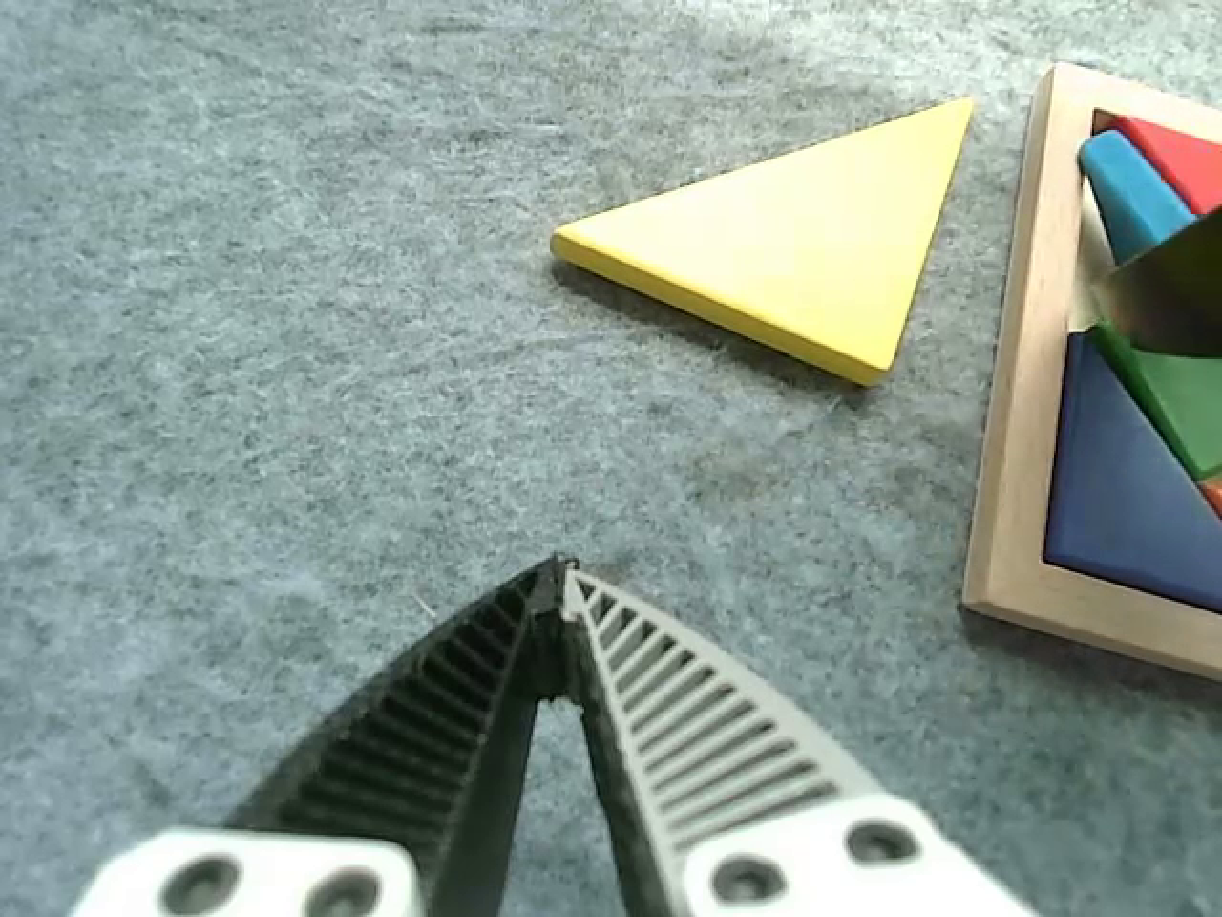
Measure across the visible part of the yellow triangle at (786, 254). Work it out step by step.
Actual span ≈ 4.3 cm
Opposite edges: (758, 164), (823, 369)
Apparent span = √((823 − 758)² + (369 − 164)²) = 215 px
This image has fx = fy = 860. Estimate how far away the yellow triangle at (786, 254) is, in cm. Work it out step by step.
Distance = focal length × actual span ÷ apparent span = 860 × 4.3 ÷ 215 = 17.2 cm
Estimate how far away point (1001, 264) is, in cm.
18.0
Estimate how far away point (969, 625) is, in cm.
15.8
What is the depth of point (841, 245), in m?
0.166
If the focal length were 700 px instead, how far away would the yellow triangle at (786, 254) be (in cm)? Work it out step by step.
Distance = focal length × actual span ÷ apparent span = 700 × 4.3 ÷ 215 = 14.0 cm
